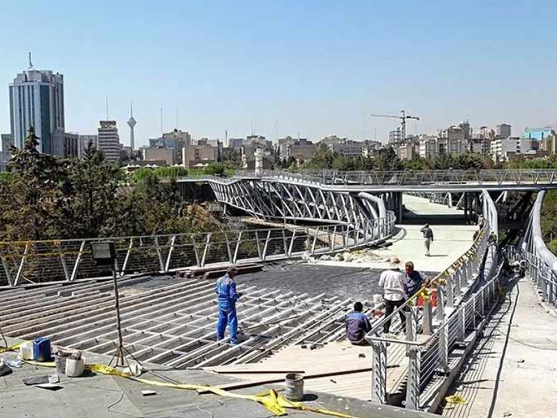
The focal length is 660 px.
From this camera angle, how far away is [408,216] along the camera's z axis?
45.3 m

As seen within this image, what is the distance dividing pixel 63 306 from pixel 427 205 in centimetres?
4444

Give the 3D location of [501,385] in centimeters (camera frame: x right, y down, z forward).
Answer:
(324, 257, 956)

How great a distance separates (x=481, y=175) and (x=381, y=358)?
1692 inches

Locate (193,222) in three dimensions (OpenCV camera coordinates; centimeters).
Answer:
(-867, 140, 6679)

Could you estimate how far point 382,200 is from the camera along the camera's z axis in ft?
143

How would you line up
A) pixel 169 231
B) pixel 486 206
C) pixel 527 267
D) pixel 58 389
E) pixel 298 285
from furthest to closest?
pixel 169 231 > pixel 486 206 > pixel 527 267 > pixel 298 285 > pixel 58 389

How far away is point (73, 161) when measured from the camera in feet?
176

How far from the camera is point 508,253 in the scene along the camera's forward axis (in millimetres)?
30581

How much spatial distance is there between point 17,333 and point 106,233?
32.0 meters

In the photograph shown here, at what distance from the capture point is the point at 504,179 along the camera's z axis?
47208mm

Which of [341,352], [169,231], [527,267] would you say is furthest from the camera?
[169,231]

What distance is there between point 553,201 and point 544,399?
7633 centimetres

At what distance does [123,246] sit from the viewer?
30.0m

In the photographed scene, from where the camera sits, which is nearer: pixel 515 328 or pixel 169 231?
pixel 515 328

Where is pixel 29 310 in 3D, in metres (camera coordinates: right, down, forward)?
(-5.16, 2.11, 13.60)

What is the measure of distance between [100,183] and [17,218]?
11153 millimetres

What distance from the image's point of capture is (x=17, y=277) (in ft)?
53.8

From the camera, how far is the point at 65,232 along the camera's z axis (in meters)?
41.1

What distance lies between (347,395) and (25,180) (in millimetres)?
39297

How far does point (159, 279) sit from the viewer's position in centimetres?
1818

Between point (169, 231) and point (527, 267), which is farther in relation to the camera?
point (169, 231)
